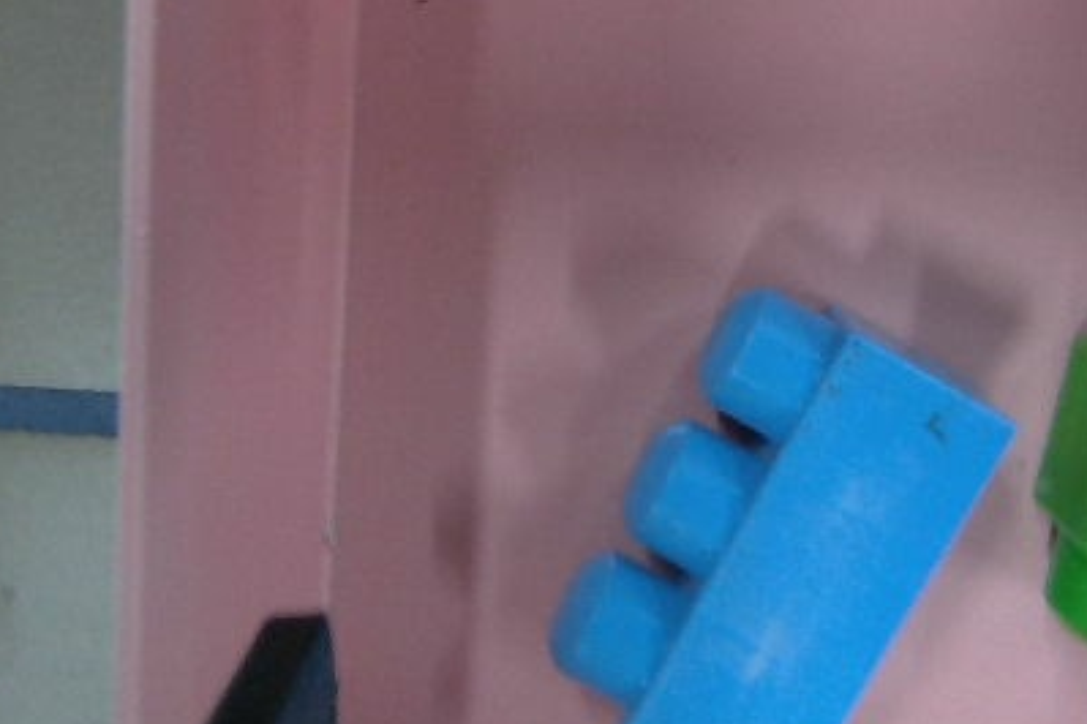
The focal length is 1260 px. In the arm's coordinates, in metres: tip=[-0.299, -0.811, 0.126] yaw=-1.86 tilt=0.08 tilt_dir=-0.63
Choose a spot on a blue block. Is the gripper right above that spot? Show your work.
Blue block: pixel (802, 540)
Where the gripper would land: (684, 441)
Offset right in the image ≈ 0.023 m
Offset up in the image ≈ -0.018 m
Image right, in the arm's axes = (cos(yaw), sin(yaw)) = (cos(-1.86), sin(-1.86)) = (-0.285, -0.958)
Image up, in the arm's axes = (-sin(yaw), cos(yaw)) = (0.958, -0.285)
Move = offset right · image right + offset up · image up = 0.023 · (-0.285, -0.958) + (-0.018) · (0.958, -0.285) = (-0.024, -0.017) m
New position = tip + move = (-0.299, -0.811) + (-0.024, -0.017) = (-0.323, -0.828) m
Distance to move = √((-0.024)² + (-0.017)²) = 0.029 m
Lined up (within 0.02 m)? 0.029 ≥ 0.02, so no
